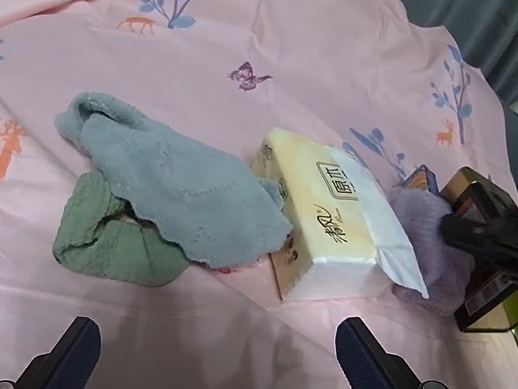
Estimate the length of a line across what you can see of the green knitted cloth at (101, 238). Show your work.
Physical size: about 6.6 cm
Endpoints: (65, 204), (152, 286)
Size in pixels = sqrt((152 - 65)^2 + (286 - 204)^2) = 120 px
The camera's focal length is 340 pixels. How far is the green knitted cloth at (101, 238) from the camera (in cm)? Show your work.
Distance from the camera = focal length * physical size / size in pixels = 340 * 6.6 / 120 = 18.7 cm
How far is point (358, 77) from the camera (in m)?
0.535
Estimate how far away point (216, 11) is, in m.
0.468
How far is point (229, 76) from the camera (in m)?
0.400
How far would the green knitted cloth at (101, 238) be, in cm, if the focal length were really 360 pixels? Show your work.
Distance from the camera = focal length * physical size / size in pixels = 360 * 6.6 / 120 = 19.8 cm
